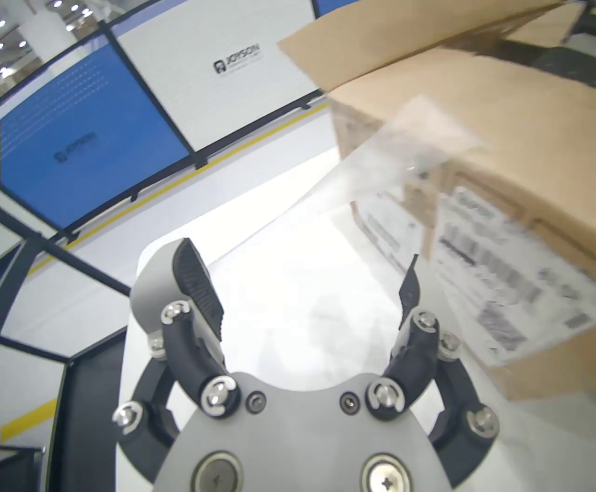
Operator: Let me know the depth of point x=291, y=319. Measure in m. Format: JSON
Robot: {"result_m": 0.253}
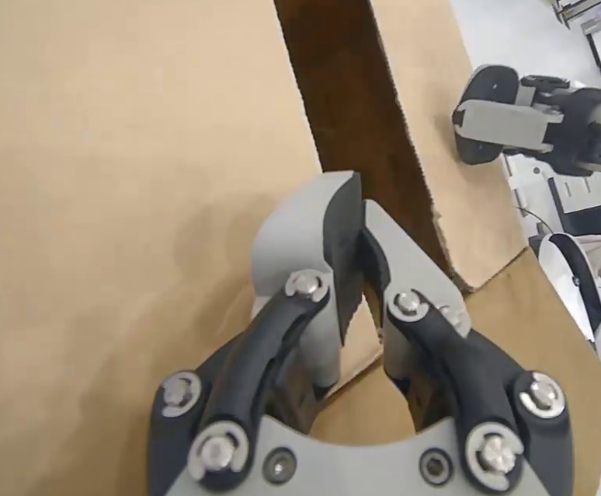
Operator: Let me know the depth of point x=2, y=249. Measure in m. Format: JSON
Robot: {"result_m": 0.090}
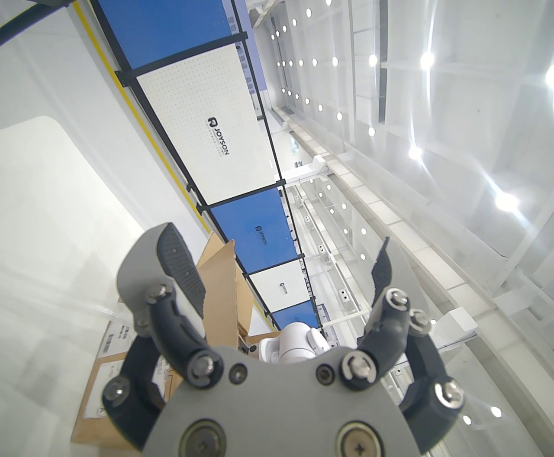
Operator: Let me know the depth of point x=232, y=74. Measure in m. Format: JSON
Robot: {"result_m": 1.917}
